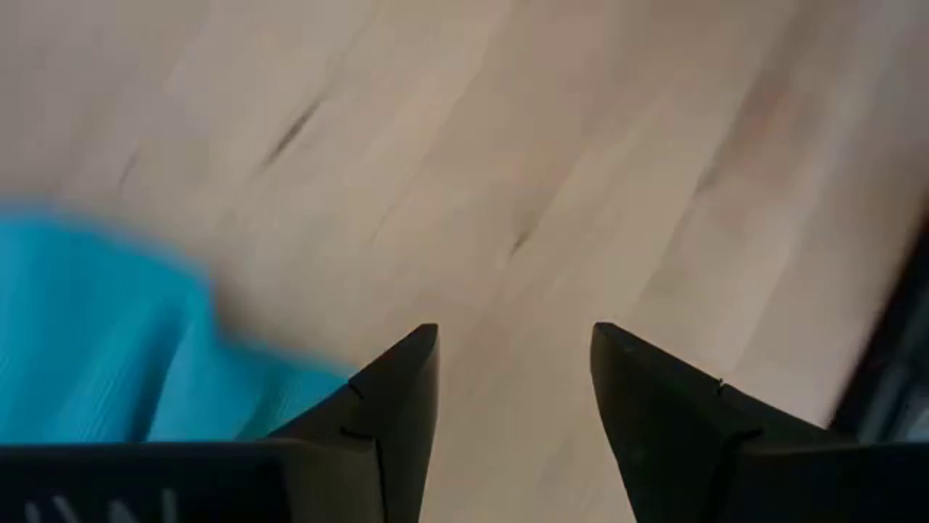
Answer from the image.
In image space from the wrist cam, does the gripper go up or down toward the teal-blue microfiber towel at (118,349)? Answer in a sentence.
Judging by the wrist camera, the tool tip reaches alignment with the teal-blue microfiber towel at (118,349) by moving down.
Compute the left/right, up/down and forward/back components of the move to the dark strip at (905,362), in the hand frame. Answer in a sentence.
The three-part move needed to put the fingertips on the dark strip at (905,362) is 16.6 cm right, 4.6 cm down and 6.8 cm forward.
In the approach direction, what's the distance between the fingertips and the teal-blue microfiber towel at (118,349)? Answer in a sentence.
Depth-wise, along the approach, the teal-blue microfiber towel at (118,349) lies in front of the fingers by 2.2 cm.
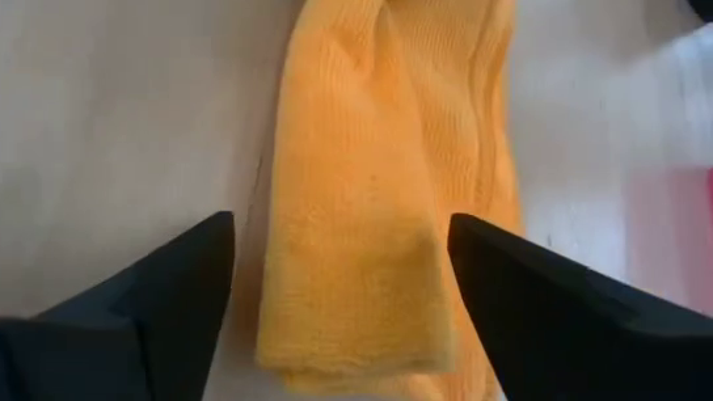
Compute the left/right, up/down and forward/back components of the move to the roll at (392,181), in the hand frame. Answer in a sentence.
The three-part move needed to put the fingertips on the roll at (392,181) is 1.7 cm right, 1.0 cm up and 1.6 cm forward.
